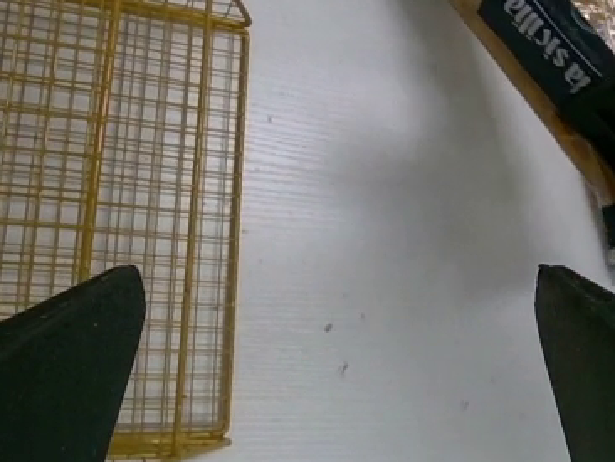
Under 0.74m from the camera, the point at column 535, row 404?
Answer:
yes
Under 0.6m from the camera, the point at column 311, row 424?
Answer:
yes
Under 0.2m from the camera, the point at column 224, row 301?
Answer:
no
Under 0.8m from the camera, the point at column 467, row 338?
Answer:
yes
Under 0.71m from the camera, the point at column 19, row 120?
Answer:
yes
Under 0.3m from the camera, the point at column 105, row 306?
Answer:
yes
